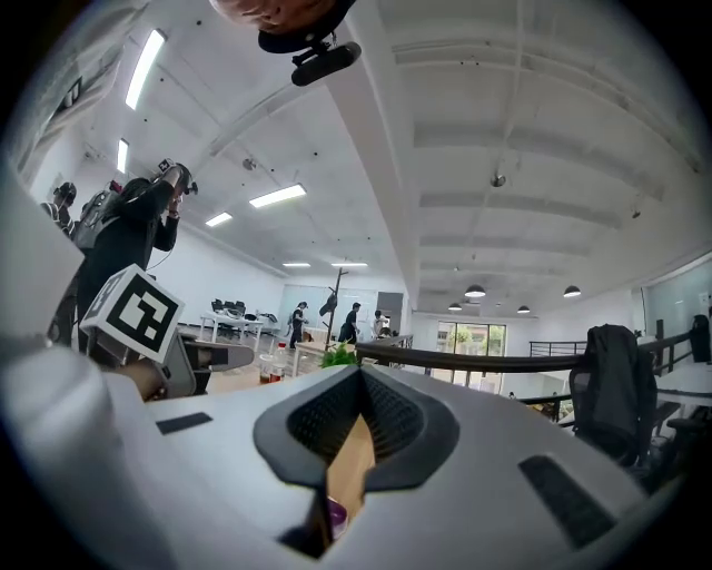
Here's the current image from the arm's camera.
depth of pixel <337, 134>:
2.0 m
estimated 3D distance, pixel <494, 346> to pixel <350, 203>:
7.3 m
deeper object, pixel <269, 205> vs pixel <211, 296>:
Pixel <211, 296>
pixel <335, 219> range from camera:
4.2 m
